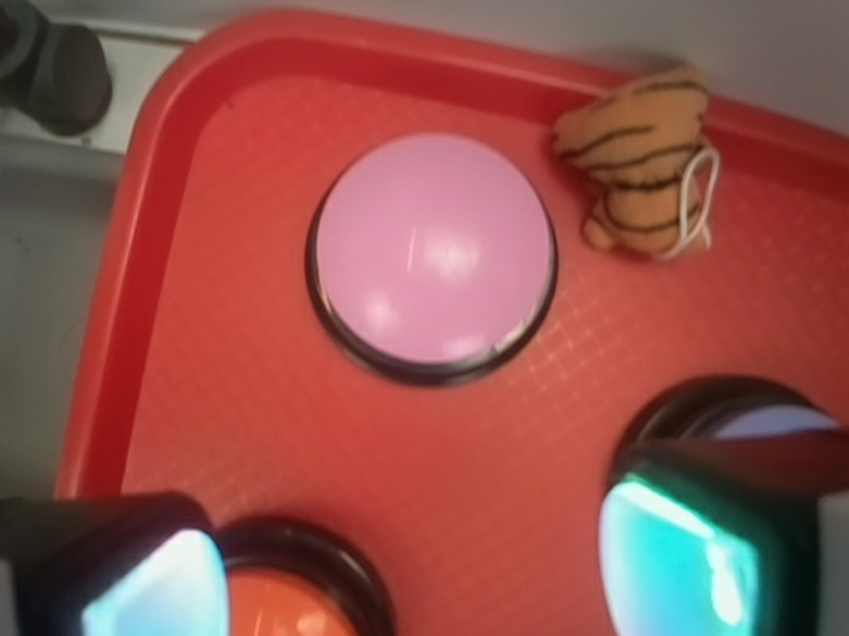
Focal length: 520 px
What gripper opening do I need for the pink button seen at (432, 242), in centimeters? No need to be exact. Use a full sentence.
The pink button seen at (432, 242) is approximately 7 cm in width.
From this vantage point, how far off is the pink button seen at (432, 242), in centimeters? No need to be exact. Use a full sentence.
From where the picture was taken, the pink button seen at (432, 242) is about 15 cm away.
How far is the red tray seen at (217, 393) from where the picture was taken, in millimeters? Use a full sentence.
In this image, the depth of the red tray seen at (217, 393) is roughly 183 mm.
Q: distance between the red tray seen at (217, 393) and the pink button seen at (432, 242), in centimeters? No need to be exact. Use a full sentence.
The segment joining the red tray seen at (217, 393) and the pink button seen at (432, 242) has a length of 10 cm.
